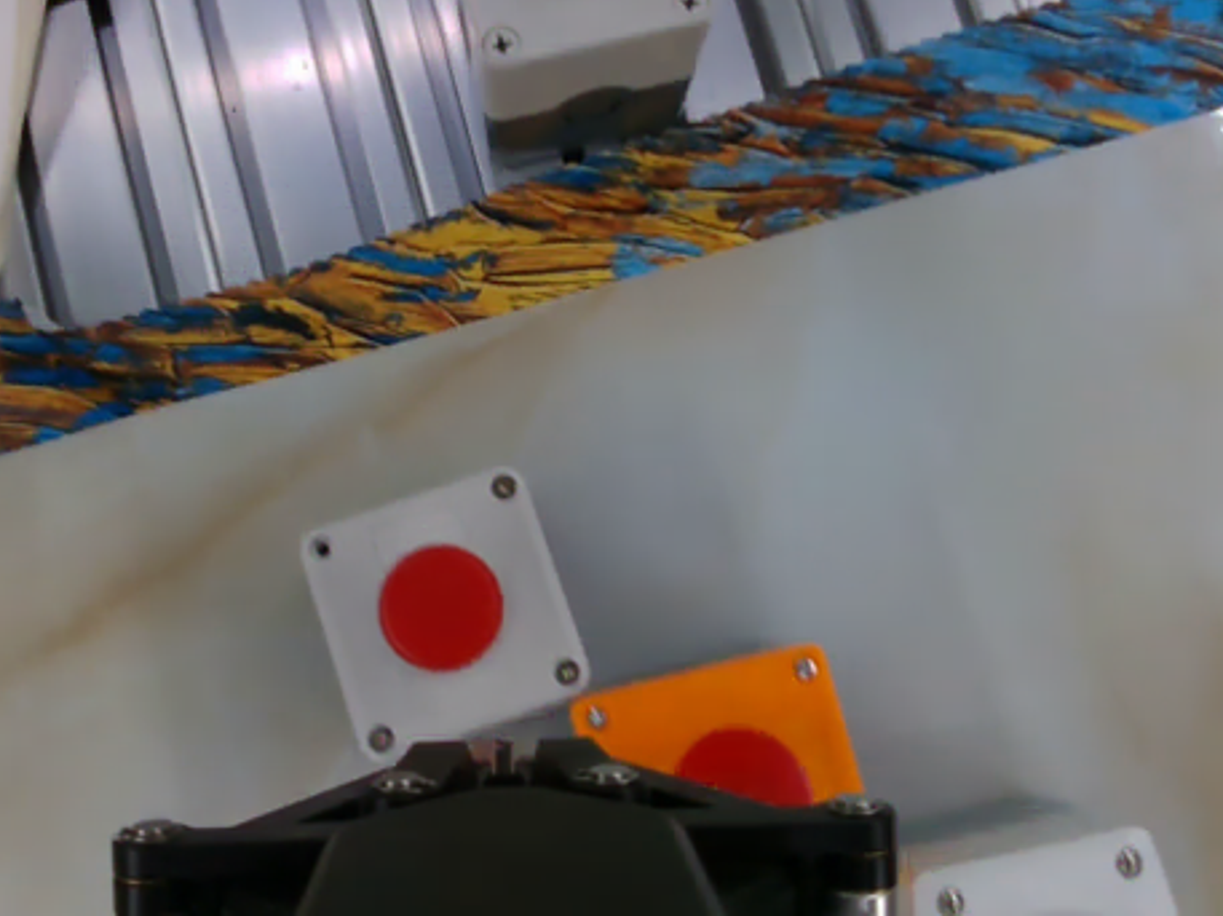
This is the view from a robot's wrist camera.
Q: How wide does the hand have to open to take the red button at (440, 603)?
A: 3.3 cm
